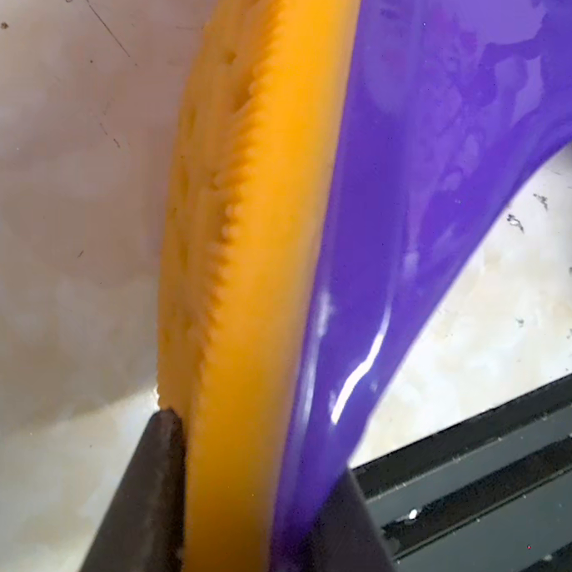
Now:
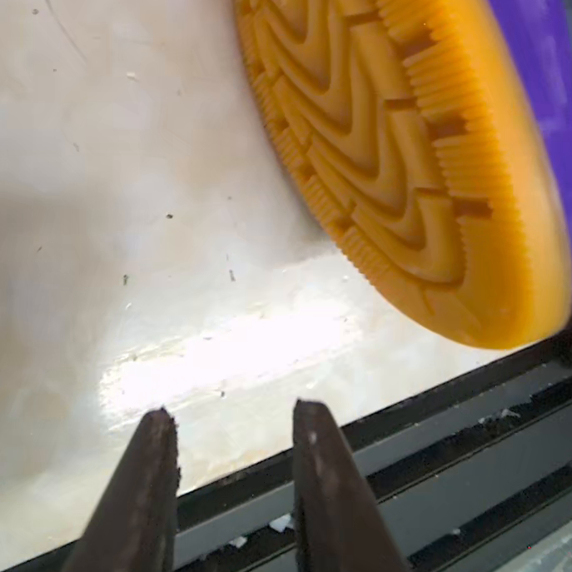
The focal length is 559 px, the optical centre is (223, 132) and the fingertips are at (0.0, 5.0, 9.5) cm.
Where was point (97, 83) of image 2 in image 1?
[137, 73]
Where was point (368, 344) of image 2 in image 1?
[442, 350]
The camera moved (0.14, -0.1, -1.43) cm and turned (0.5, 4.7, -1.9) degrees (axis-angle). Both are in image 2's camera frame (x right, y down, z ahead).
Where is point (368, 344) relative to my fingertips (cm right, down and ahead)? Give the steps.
Same point in image 1: (442, 350)
Lens distortion: small
Corrected for the turn = (442, 350) rotated by (-0.5, -4.7, 1.9) degrees = (384, 356)
Shift in x = 384 − 368 = 16 px
Pixels from centre = 384 − 223 = 161 px
Depth = (focal length × move right − pixels from centre × move ahead) / shift = (559 × 0.14 − 161 × (-1.43)) / 16 = (78.26 − (-230.23)) / 16 = 308.49 / 16 = 19.3 cm
Right of the camera ≈ 5.0 cm
Down from the camera ≈ 6.8 cm
Offset = (right, down, depth) − fingertips = (5.0, 6.8, 19.3) − (0.0, 5.0, 9.5) = (5.0, 1.8, 9.8) cm
Between the fingers? no
